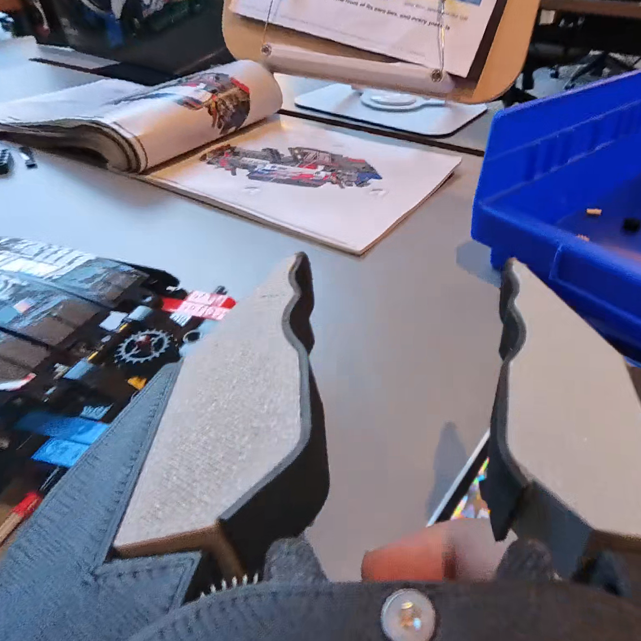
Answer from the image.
Which object lies further away from the lens, the spot at (289, 578) or the blue bin near (598, 145)?
a: the spot at (289, 578)
b: the blue bin near (598, 145)
b: the blue bin near (598, 145)
depth of the booklet near (275, 174)
a: 190 millimeters
b: 426 millimeters
c: 285 millimeters
d: 638 millimeters
b: 426 millimeters
How far into the scene is the stand near (345, 72), counting from the camera?
a: 1148 millimeters
b: 731 millimeters
c: 466 millimeters
d: 1802 millimeters
c: 466 millimeters
What's nearer the camera in this picture, the spot at (402, 85) or the table near (393, 292)?
a: the spot at (402, 85)
b: the table near (393, 292)
b: the table near (393, 292)
Need depth of the spot at (507, 121) from the camera.
a: 256 millimeters
b: 380 millimeters
a: 256 millimeters
depth check: the spot at (138, 336) vs the spot at (466, 91), which is farther
a: the spot at (138, 336)
b: the spot at (466, 91)
b: the spot at (466, 91)
